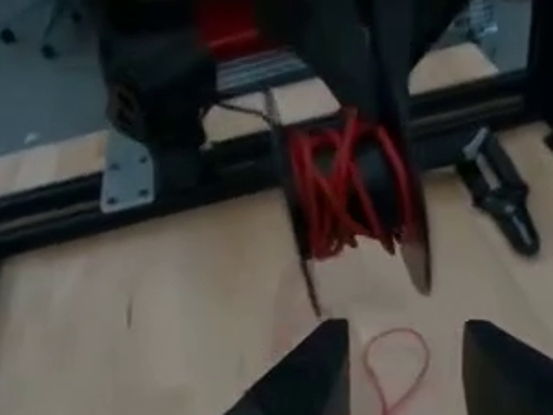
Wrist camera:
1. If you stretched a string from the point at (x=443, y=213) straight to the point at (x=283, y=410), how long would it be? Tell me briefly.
Best guess: 463 mm.
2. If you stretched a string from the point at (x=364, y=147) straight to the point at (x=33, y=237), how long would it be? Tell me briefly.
Best guess: 480 mm.
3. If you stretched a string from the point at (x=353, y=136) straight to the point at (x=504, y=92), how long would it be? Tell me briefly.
Best guess: 487 mm.
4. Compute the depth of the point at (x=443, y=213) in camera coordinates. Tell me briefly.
About 508 mm.
